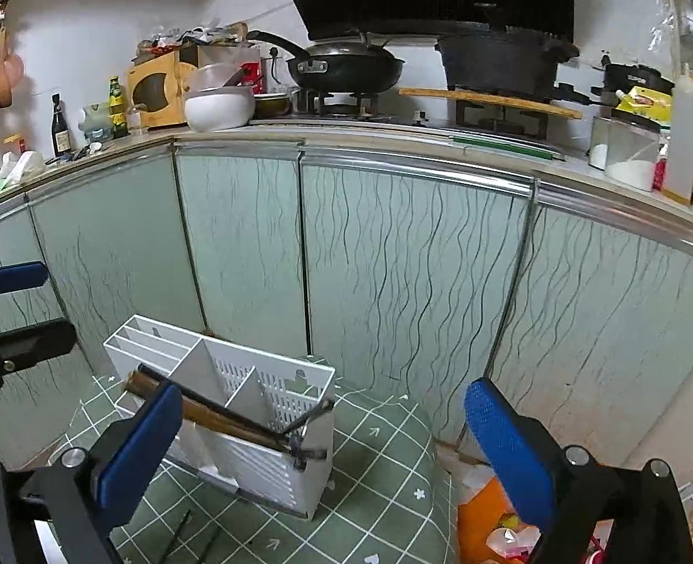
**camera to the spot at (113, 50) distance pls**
932 millimeters

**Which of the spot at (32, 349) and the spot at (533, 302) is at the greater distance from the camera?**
The spot at (533, 302)

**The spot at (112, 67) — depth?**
963 millimeters

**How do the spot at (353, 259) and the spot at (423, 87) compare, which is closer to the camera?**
The spot at (353, 259)

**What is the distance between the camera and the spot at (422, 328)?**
696 millimeters

